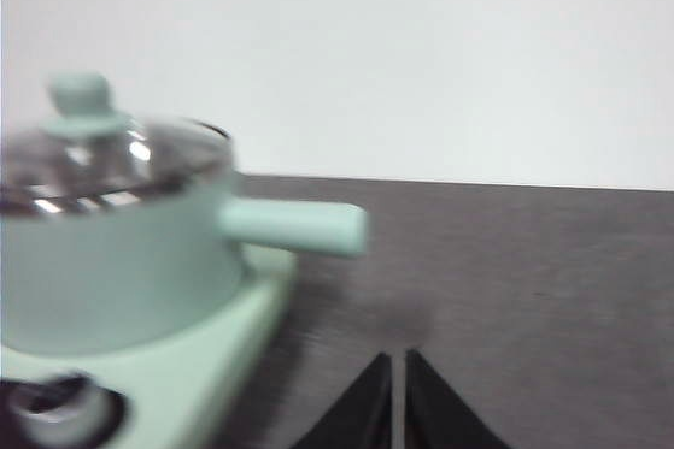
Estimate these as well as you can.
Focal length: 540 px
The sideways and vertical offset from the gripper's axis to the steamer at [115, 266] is 143 millimetres to the left and 41 millimetres down.
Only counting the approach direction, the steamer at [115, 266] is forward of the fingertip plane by 151 millimetres.
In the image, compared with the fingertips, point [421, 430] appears lower.
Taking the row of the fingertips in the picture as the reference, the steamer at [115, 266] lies above it.
